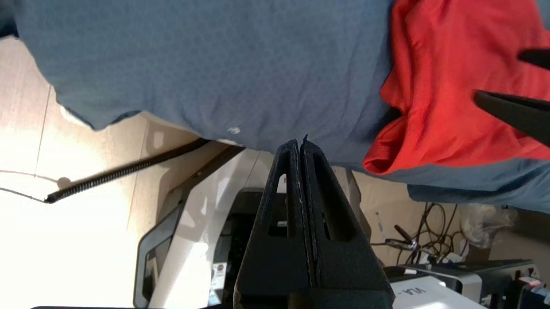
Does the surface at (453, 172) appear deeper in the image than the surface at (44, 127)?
no

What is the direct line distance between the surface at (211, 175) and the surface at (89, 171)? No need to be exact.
32 cm

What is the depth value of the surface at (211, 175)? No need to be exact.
54 cm

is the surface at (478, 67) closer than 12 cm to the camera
no

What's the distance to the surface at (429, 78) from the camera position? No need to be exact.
26 cm

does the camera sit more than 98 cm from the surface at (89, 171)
no

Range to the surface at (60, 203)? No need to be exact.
62 cm

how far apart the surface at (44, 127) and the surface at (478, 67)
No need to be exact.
75 cm

